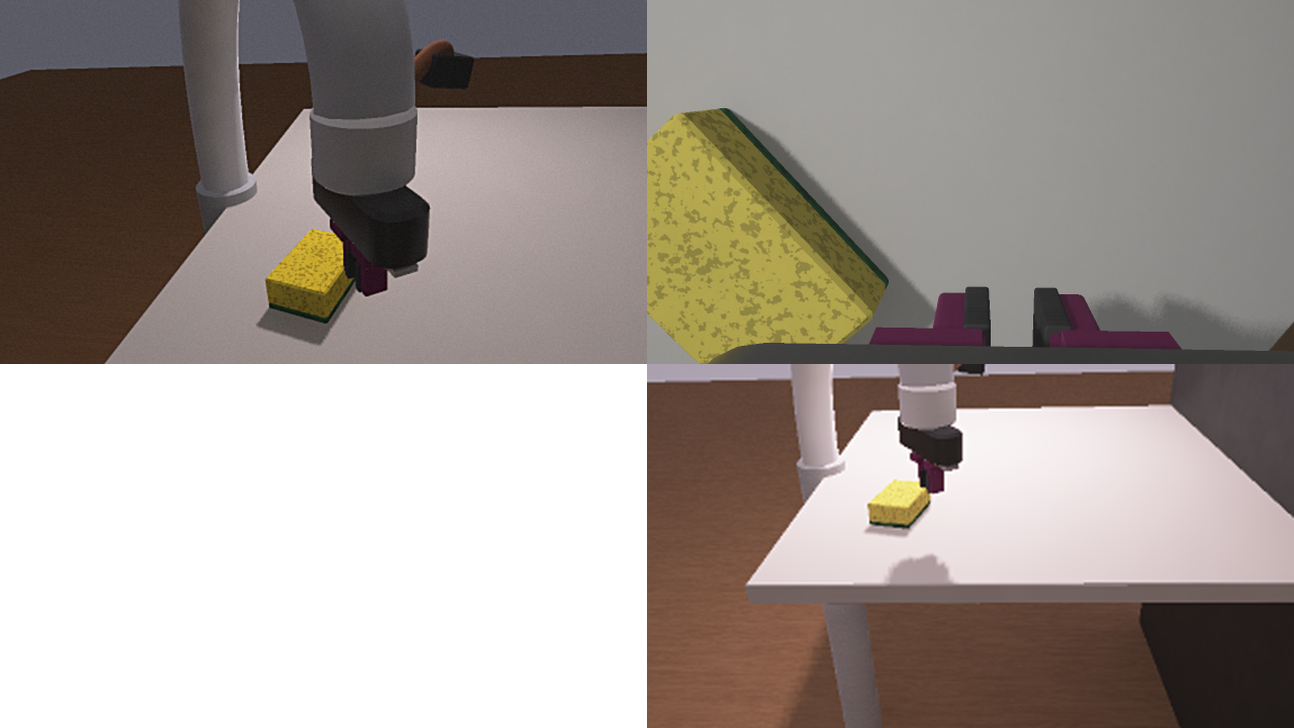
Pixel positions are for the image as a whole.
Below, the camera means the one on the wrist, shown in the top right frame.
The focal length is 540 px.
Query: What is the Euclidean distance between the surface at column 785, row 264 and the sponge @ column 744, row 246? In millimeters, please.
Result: 16 millimeters
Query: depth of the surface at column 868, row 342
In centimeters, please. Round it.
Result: 24 centimeters
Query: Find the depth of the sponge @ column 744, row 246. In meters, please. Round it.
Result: 0.20 meters
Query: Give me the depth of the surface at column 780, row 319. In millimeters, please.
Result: 202 millimeters
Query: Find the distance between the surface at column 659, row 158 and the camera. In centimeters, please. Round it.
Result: 19 centimeters
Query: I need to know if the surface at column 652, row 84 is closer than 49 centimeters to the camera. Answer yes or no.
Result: yes
